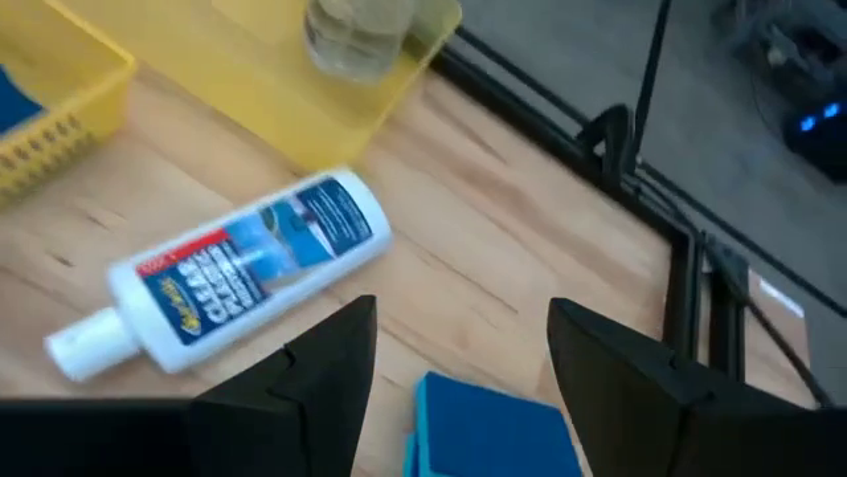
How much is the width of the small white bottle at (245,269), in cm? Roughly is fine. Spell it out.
six centimetres
